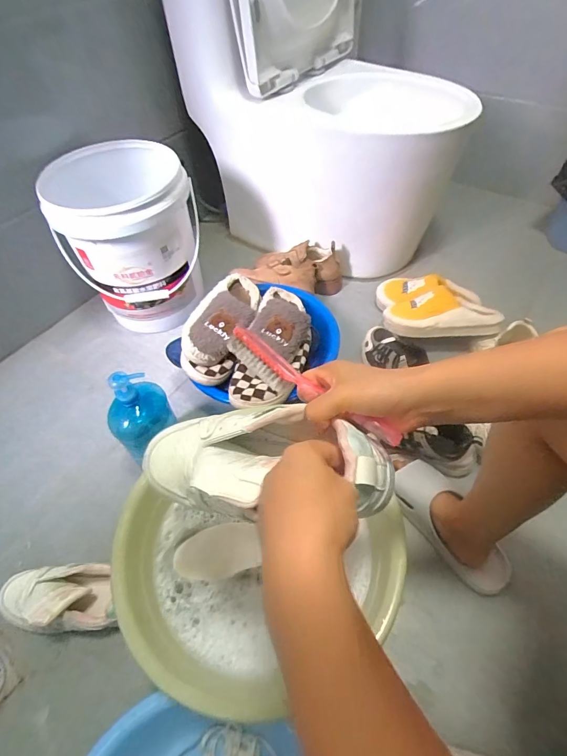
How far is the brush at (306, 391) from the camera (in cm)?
36.7
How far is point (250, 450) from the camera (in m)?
0.31
